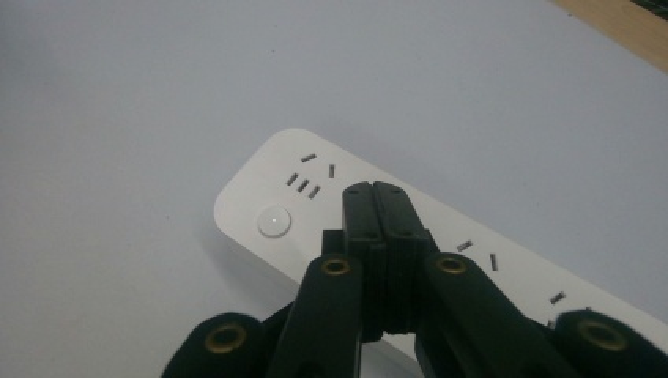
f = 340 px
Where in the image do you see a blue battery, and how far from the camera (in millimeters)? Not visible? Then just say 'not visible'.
not visible
